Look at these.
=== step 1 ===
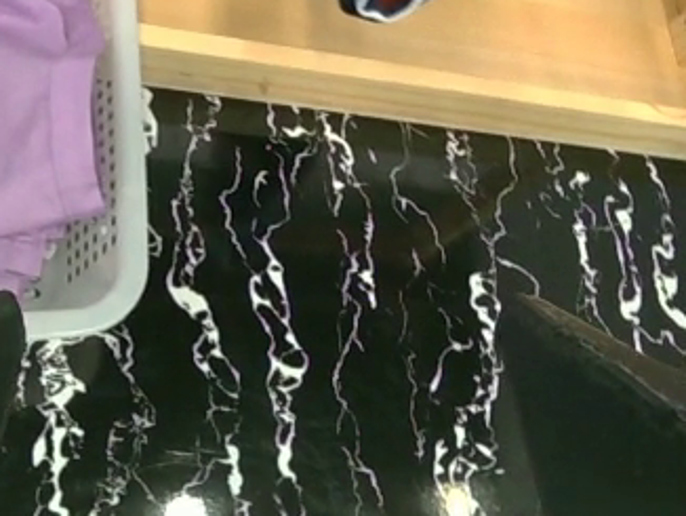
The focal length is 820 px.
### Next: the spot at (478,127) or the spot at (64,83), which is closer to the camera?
spot at (64,83)

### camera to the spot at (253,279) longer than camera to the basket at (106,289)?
yes

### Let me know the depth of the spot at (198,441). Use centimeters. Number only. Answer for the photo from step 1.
50

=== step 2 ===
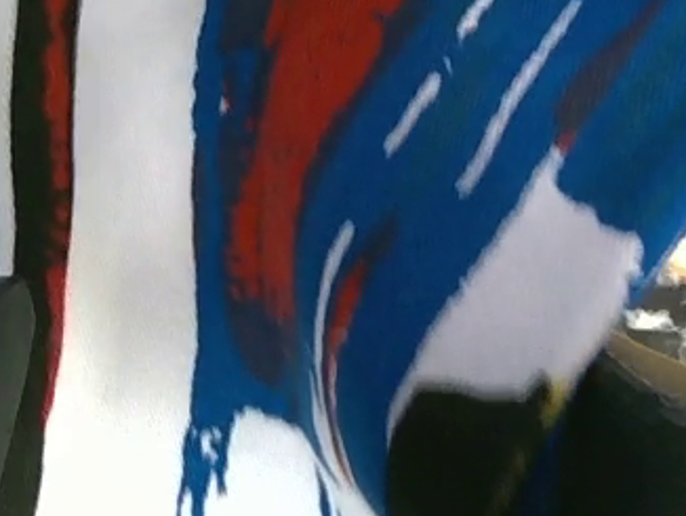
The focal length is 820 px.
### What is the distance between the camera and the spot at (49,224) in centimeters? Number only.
17

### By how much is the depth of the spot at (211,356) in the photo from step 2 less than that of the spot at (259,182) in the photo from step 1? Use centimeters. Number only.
40

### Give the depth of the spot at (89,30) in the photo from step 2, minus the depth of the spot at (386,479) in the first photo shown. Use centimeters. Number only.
-38

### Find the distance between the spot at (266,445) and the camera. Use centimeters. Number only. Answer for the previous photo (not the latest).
52

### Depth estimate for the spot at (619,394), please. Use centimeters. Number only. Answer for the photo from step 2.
10

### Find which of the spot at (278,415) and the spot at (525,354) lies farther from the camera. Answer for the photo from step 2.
spot at (278,415)

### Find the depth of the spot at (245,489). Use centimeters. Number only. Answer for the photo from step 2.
18

